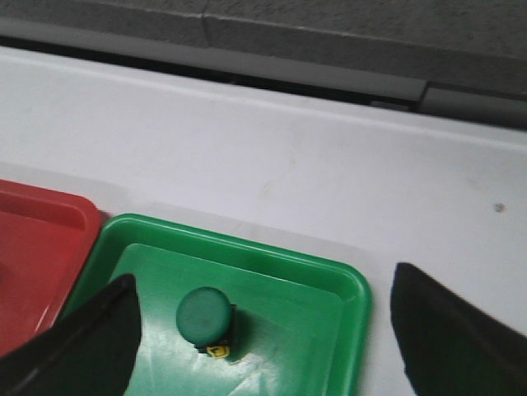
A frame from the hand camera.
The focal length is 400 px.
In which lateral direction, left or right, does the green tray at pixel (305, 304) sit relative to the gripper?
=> right
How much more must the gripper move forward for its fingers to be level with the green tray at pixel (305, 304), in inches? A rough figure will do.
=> 8 in
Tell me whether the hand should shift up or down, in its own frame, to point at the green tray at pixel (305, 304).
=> down
